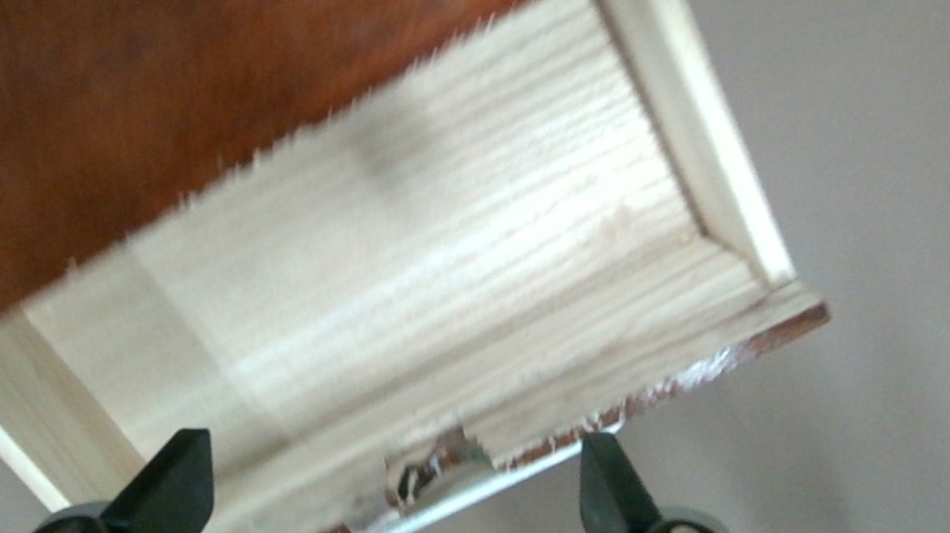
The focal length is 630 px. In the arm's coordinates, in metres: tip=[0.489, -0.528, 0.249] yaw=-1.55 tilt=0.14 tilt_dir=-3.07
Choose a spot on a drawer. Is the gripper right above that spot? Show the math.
Drawer: pixel (448, 300)
Spot straight below the gripper: (412, 289)
Gap right in the picture ≈ 0.017 m
Gap up in the picture ≈ -0.005 m
Picture right, in the arm's axes = (cos(yaw), sin(yaw)) = (cos(-1.55), sin(-1.55)) = (0.021, -1.000)
Picture up, in the arm's axes = (-sin(yaw), cos(yaw)) = (1.000, 0.021)
Move = gap right × picture right + gap up × picture up = 0.017 × (0.021, -1.000) + (-0.005) × (1.000, 0.021) = (-0.005, -0.017) m
Target = tip + move = (0.489, -0.528) + (-0.005, -0.017) = (0.484, -0.545) m
Length of the move = √((-0.005)² + (-0.017)²) = 0.018 m
Lined up (within 0.02 m)? 0.018 < 0.02, so yes
